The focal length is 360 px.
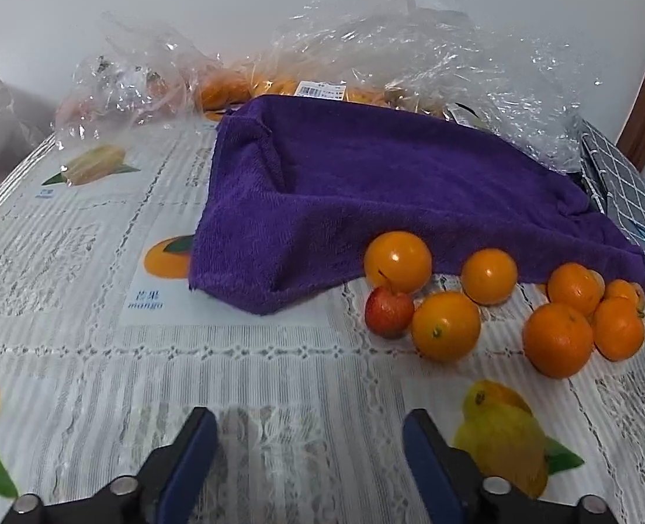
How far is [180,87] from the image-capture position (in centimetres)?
31.9

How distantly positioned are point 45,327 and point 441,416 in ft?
0.61

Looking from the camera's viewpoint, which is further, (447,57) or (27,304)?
(447,57)

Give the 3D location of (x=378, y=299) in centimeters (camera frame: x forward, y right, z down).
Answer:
(15.6, 2.5, 1.6)

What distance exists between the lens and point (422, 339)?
0.14 m

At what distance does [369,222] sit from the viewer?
0.581ft

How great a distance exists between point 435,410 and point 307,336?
0.209 feet

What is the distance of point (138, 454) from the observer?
0.329 ft

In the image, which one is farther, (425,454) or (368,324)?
(368,324)

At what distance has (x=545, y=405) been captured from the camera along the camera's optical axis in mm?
144

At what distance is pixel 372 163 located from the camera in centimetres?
29.9

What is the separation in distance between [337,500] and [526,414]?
0.10 metres

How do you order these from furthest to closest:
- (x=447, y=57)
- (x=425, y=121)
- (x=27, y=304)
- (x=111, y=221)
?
(x=447, y=57) → (x=425, y=121) → (x=111, y=221) → (x=27, y=304)

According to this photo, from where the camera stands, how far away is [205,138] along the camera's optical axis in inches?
12.12

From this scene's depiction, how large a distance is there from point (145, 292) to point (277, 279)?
0.211ft

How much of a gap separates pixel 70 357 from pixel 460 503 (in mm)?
154

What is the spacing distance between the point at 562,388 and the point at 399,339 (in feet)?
0.33

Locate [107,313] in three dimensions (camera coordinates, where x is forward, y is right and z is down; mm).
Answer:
(144, -100, 21)

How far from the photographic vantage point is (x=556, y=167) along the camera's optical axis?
1.094 feet

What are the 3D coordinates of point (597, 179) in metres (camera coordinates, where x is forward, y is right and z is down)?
(0.371, 0.366, -0.129)

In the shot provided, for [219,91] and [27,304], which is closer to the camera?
[27,304]

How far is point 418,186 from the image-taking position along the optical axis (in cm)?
28.0

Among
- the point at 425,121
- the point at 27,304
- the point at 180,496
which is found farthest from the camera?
the point at 425,121
